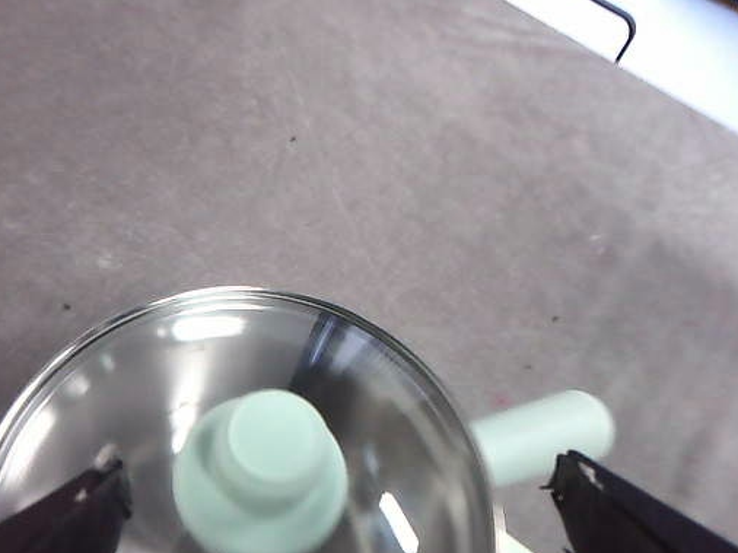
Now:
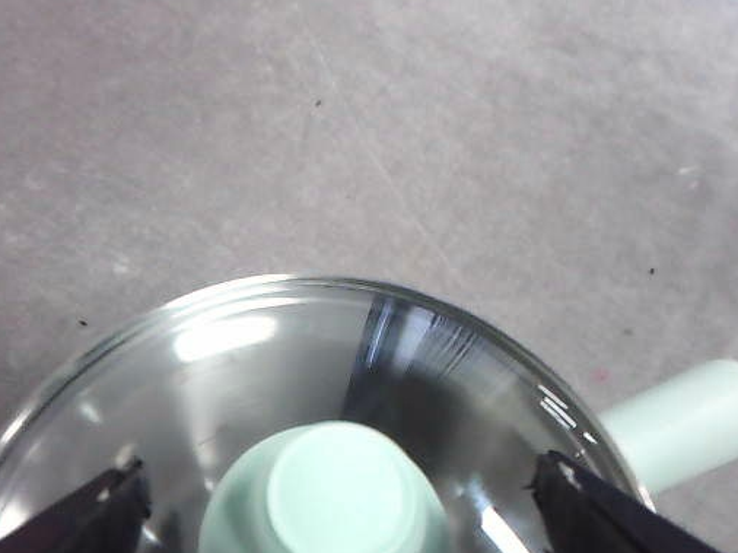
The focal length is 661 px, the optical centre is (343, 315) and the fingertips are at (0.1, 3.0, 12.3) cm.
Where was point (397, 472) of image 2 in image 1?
[314, 423]
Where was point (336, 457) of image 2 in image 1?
[275, 409]
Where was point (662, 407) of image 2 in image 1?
[524, 421]
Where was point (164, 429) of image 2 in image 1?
[144, 396]
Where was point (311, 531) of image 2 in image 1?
[256, 454]
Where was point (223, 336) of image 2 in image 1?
[197, 329]
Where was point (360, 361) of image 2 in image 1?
[305, 360]
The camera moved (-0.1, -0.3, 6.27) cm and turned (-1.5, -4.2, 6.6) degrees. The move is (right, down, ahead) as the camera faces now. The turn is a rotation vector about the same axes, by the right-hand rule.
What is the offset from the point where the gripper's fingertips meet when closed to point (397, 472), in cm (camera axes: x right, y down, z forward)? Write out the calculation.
Match in image 1: (314, 423)
Lens distortion: small
Corrected for the turn = (314, 423) rotated by (1.5, 4.2, -6.6) degrees = (374, 405)
Disparity in y = 405 - 472 = -67 px
Pixels from centre = 405 - 315 = 90 px
Depth = (focal length * move down - pixels from centre * move ahead) / disparity = (661 * (-0.3) - 90 * 6.27) / (-67) = (-198.3 - 564.3) / (-67) = -762.6 / (-67) = 11.4 cm
Right of the camera = (x - centre x) * depth / focal length = (397 - 343) * 11.4 / 661 = 0.9 cm
Down from the camera = (y - centre y) * depth / focal length = (472 - 315) * 11.4 / 661 = 2.7 cm
Offset = (right, down, depth) - fingertips = (0.9, 2.7, 11.4) - (0.1, 3.0, 12.3) = (0.8, -0.3, -0.9) cm
Between the fingers? yes
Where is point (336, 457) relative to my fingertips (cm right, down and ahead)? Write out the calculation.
Match in image 1: (275, 409)
Lens distortion: small
Corrected for the turn = (275, 409) rotated by (1.5, 4.2, -6.6) degrees = (334, 395)
Disparity in y = 395 - 457 = -62 px
Pixels from centre = 395 - 315 = 80 px
Depth = (focal length * move down - pixels from centre * move ahead) / disparity = (661 * (-0.3) - 80 * 6.27) / (-62) = (-198.3 - 501.6) / (-62) = -699.9 / (-62) = 11.3 cm
Right of the camera = (x - centre x) * depth / focal length = (336 - 343) * 11.3 / 661 = -0.1 cm
Down from the camera = (y - centre y) * depth / focal length = (457 - 315) * 11.3 / 661 = 2.4 cm
Offset = (right, down, depth) - fingertips = (-0.1, 2.4, 11.3) - (0.1, 3.0, 12.3) = (-0.2, -0.6, -1.0) cm
Between the fingers? yes
